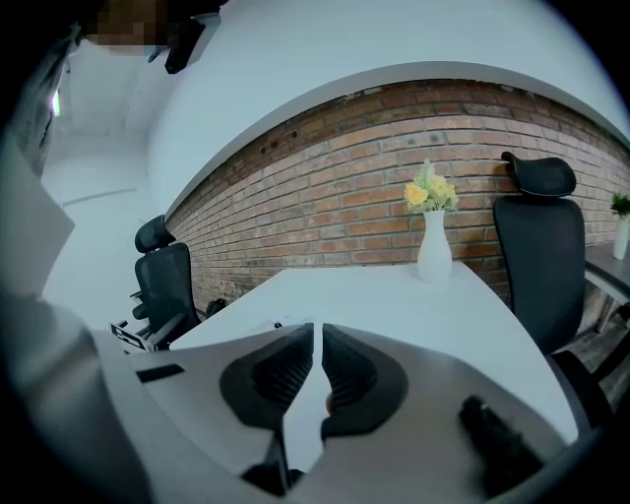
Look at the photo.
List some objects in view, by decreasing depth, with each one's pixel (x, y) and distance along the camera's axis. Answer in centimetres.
1. white vase: [434, 258], 35.8 cm
2. yellow flower bouquet: [428, 191], 30.4 cm

